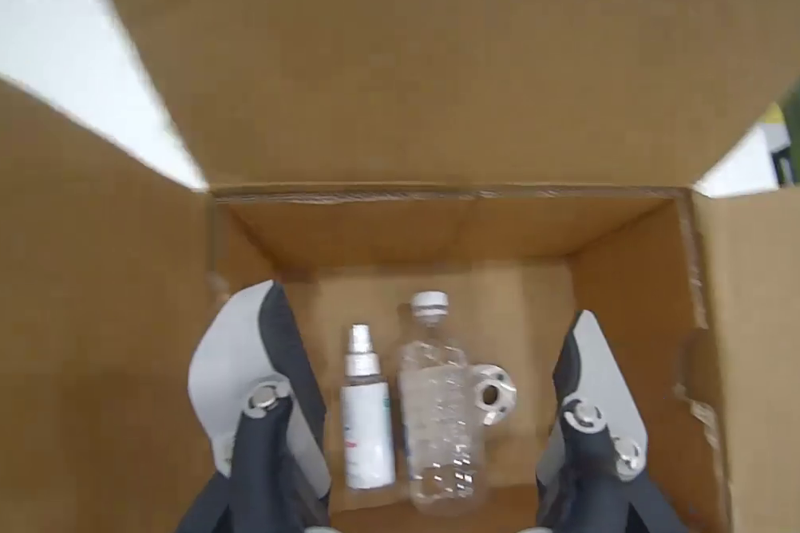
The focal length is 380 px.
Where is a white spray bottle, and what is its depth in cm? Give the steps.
Pixel: (366, 414)
Edge pixels: (359, 324), (371, 489)
Size in pixels = √((371 - 359)² + (489 - 324)²) = 165 px
Physical size ≈ 13.4 cm
Distance from the camera = focal length × physical size / size in pixels = 380 × 13.4 / 165 = 30.9 cm
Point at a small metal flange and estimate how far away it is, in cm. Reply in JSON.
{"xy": [493, 391], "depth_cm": 35.5}
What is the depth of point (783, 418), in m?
0.232
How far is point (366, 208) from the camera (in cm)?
22.8
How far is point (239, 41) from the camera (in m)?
0.124
